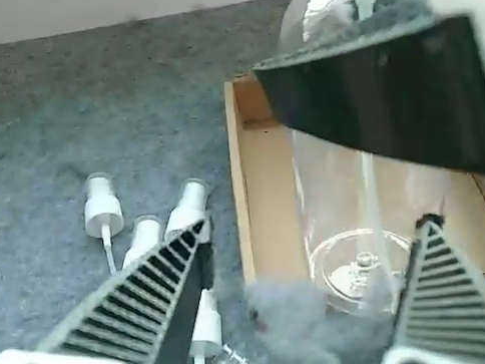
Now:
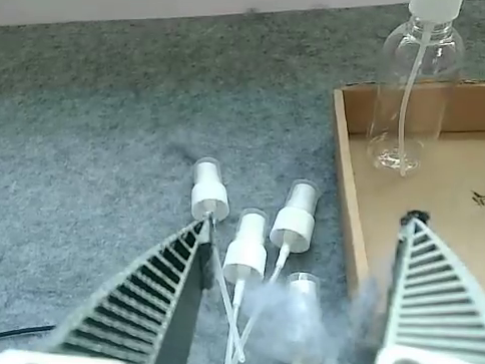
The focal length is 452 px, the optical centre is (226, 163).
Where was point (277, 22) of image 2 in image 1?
[158, 27]
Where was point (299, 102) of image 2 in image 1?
[185, 103]
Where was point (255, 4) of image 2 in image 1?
[136, 12]
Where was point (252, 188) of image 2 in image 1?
[146, 194]
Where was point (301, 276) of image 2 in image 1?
hidden
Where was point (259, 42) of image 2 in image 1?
[142, 49]
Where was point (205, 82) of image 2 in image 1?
[93, 96]
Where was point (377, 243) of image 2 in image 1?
[267, 226]
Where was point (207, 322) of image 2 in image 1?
hidden
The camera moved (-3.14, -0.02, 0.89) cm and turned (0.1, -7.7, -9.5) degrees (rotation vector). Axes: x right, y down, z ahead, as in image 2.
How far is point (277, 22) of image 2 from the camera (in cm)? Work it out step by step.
Same point in image 1: (158, 27)
Lens distortion: small
With the camera's turn undone = (158, 27) rotated by (-0.1, 7.7, 9.5) degrees = (242, 25)
Shift in x = 242 - 277 = -35 px
Pixels from centre = 242 - 226 = 16 px
Depth = (focal length · move right - pixels from centre · move ahead) / shift = (452 · (-3.14) - 16 · 0.89) / (-35) = (-1419.28 - 14.24) / (-35) = -1433.52 / (-35) = 41.0 cm
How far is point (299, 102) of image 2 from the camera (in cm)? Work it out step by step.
Same point in image 1: (185, 103)
Lens distortion: small
With the camera's turn undone = (185, 103) rotated by (-0.1, 7.7, 9.5) degrees = (256, 103)
Shift in x = 256 - 299 = -43 px
Pixels from centre = 256 - 226 = 30 px
Depth = (focal length · move right - pixels from centre · move ahead) / shift = (452 · (-3.14) - 30 · 0.89) / (-43) = (-1419.28 - 26.7) / (-43) = -1445.98 / (-43) = 33.6 cm
